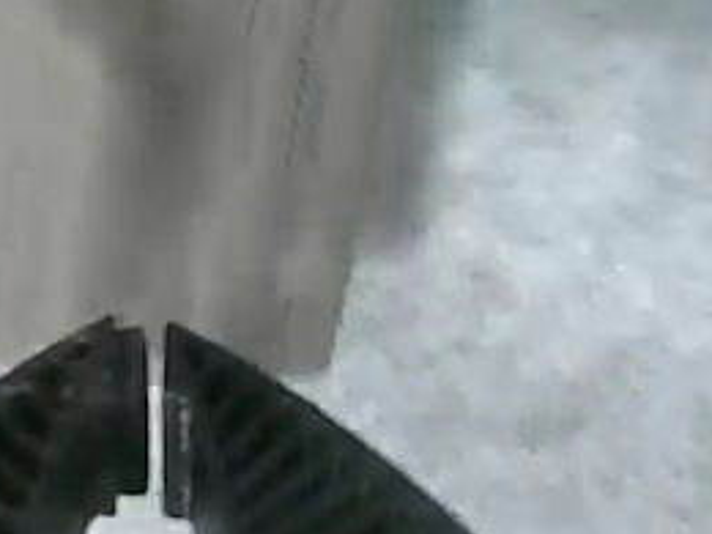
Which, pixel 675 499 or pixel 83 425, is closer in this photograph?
pixel 83 425

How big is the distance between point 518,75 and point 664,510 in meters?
0.080

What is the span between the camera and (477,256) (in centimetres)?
17.7

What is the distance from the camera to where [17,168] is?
0.168m

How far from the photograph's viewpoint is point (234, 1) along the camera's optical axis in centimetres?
15.5

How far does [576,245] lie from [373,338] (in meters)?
0.032

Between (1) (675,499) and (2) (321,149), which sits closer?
(2) (321,149)

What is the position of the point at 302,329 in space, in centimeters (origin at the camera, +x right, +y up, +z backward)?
(-0.8, -0.9, -17.7)

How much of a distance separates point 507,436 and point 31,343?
0.074 metres

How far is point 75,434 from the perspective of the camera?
0.378 feet

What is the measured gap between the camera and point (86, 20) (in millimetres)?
156

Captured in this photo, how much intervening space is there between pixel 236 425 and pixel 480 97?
0.064 m

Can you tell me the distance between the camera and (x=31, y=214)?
17.2 centimetres

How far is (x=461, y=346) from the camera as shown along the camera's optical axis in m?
0.185

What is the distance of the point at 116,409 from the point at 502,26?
0.071 metres

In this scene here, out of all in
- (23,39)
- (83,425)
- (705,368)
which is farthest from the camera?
(705,368)

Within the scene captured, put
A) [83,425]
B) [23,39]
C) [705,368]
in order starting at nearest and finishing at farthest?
[83,425] < [23,39] < [705,368]

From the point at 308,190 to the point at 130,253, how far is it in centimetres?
2.8

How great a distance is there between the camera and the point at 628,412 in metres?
0.193

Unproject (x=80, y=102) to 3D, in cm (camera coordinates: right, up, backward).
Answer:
(-3.7, 2.2, -16.2)

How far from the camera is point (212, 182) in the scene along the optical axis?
0.542 feet

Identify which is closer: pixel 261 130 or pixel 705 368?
pixel 261 130

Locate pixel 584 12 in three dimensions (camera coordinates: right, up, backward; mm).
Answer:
(28, 32, -158)
